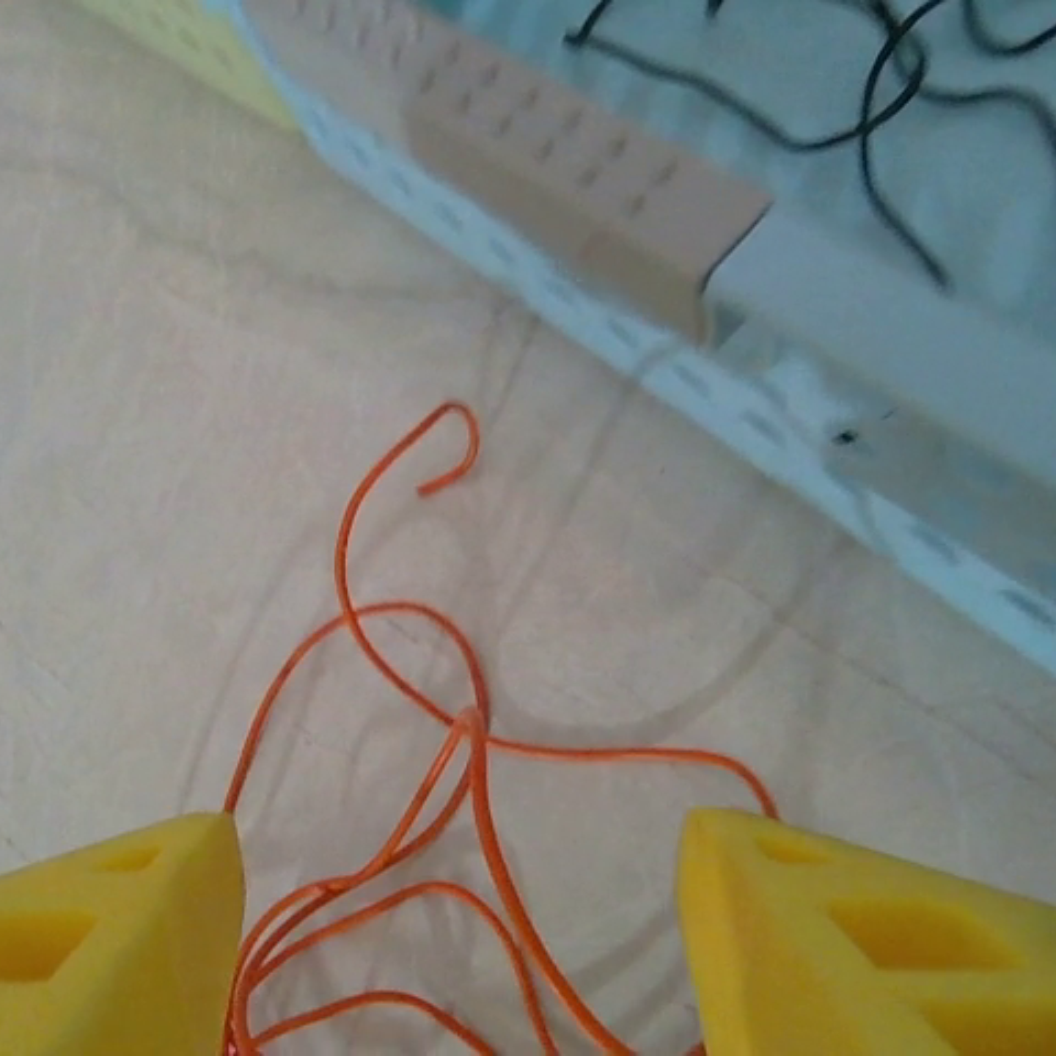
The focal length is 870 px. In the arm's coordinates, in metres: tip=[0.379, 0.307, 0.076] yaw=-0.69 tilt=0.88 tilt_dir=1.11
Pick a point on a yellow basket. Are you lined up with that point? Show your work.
Yellow basket: at (196, 38)
Going straight down, the gripper lands at: (552, 866)
Error right in the picture ≈ -0.069 m
Error up in the picture ≈ 0.186 m
Picture right, in the arm's axes = (cos(yaw), sin(yaw)) = (cos(-0.69), sin(-0.69)) = (0.771, -0.637)
Picture up, in the arm's axes = (-sin(yaw), cos(yaw)) = (0.637, 0.771)
Move = error right × picture right + error up × picture up = -0.069 × (0.771, -0.637) + 0.186 × (0.637, 0.771) = (0.065, 0.187) m
Goal = tip + move = (0.379, 0.307) + (0.065, 0.187) = (0.444, 0.494) m
Distance to move = √(0.065² + 0.187²) = 0.198 m
Lined up (within 0.02 m)? 0.198 ≥ 0.02, so no
